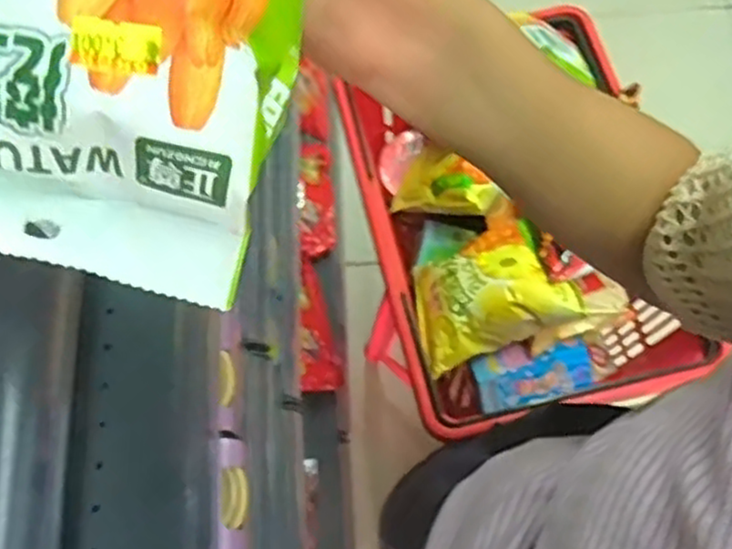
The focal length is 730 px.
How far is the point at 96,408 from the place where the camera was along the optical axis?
1.475ft

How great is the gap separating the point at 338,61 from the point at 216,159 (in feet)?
0.371

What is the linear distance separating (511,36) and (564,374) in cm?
57.6

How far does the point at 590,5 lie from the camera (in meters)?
1.913

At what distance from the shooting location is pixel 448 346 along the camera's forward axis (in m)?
0.790

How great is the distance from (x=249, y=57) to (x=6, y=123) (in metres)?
0.064

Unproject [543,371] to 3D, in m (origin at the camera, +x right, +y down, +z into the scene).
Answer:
(0.200, 0.108, 0.818)

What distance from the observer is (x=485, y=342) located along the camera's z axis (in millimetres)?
792

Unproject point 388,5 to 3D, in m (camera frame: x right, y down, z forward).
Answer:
(0.008, -0.100, 0.270)

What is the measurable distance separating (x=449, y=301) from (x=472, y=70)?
1.665ft

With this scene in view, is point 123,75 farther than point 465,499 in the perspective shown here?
No

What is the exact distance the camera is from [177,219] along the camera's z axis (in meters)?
0.208

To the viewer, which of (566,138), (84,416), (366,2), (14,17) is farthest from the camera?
(84,416)

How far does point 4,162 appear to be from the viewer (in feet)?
0.618

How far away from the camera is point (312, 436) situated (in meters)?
1.176

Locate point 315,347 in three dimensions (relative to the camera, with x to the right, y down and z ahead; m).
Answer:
(-0.086, 0.124, 1.242)

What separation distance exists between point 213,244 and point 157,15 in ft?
0.206

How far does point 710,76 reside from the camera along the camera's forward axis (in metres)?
1.779

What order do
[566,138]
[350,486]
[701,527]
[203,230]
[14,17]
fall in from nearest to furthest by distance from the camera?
[14,17]
[203,230]
[701,527]
[566,138]
[350,486]

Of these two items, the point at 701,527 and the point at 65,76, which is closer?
the point at 65,76

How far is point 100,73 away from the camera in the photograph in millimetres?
181

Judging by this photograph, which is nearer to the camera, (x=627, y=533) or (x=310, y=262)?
(x=627, y=533)

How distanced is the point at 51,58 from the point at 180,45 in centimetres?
3.1
